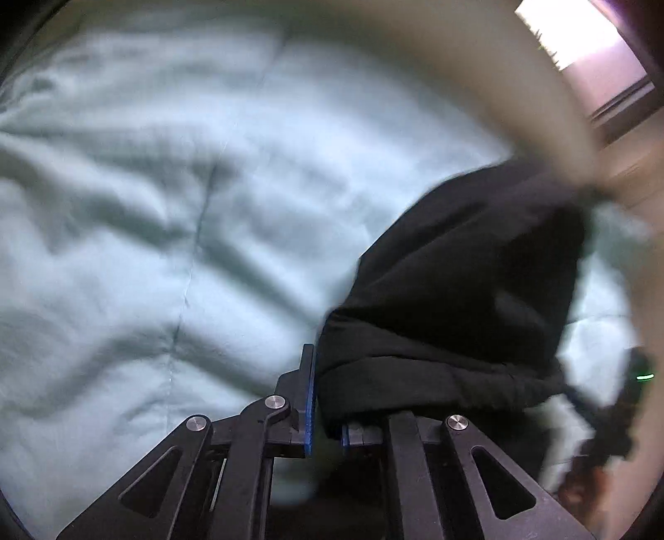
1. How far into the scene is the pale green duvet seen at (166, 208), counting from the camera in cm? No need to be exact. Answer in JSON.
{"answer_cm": 9}
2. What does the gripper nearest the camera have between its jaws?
black fabric
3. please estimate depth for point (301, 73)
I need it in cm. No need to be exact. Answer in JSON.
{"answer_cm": 14}
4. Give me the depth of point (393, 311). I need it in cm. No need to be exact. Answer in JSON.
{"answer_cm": 11}
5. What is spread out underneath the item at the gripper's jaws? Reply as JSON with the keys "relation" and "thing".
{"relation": "under", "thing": "pale blue-green cloth"}
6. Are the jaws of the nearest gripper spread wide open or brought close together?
close together
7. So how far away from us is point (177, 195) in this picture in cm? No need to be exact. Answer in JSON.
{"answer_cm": 9}
